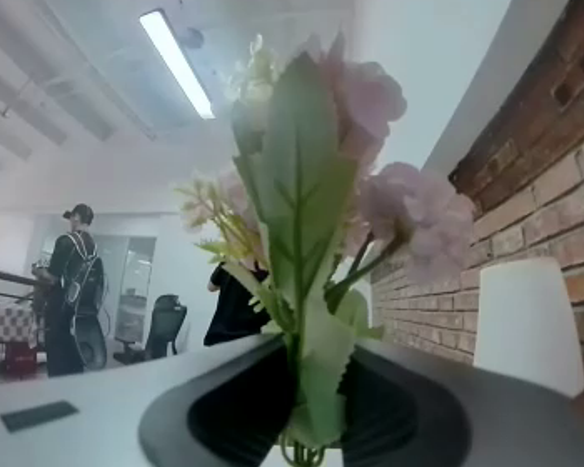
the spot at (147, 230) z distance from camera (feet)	10.3
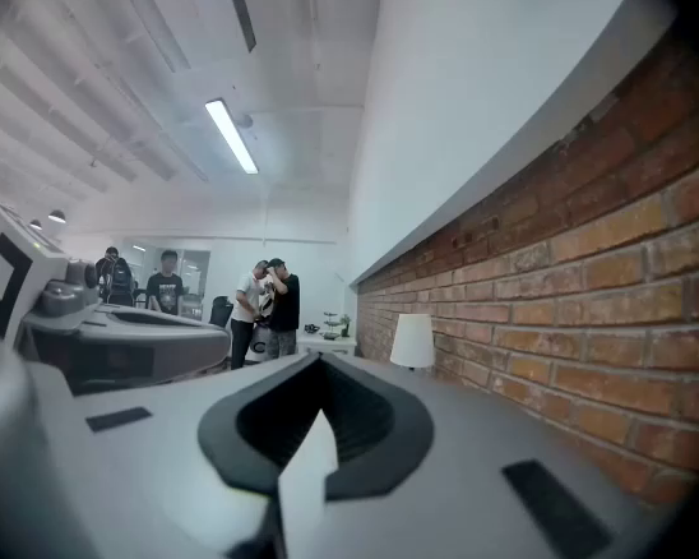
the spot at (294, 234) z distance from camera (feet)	9.8
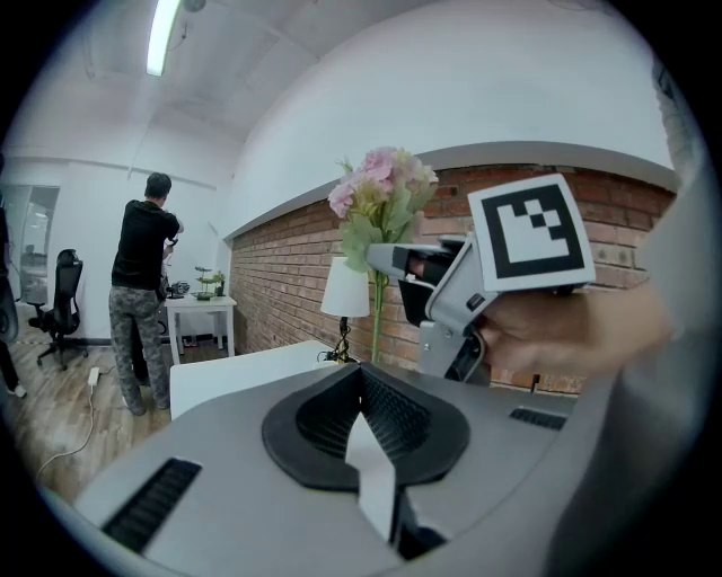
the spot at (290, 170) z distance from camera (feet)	2.6
